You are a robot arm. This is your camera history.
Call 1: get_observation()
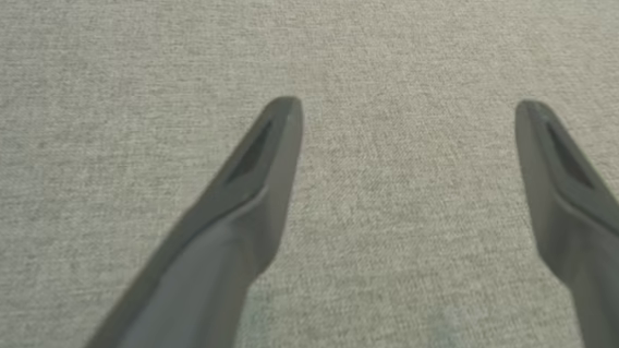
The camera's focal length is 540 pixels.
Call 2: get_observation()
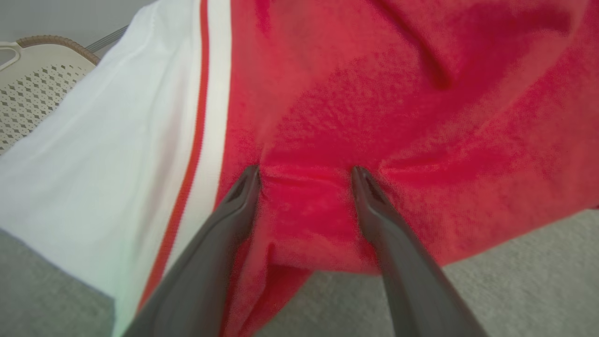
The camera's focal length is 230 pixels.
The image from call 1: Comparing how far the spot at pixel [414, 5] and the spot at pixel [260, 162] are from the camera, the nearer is the spot at pixel [260, 162].
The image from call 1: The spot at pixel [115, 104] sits 18.4 cm from the camera.
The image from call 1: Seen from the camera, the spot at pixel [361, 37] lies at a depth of 22.3 cm.
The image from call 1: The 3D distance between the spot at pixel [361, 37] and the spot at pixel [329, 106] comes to 4.8 cm.
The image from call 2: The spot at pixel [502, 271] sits 9.0 cm from the camera.
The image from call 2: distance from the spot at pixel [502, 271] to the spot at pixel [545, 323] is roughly 2.5 cm
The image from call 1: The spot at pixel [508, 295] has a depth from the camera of 14.9 cm.
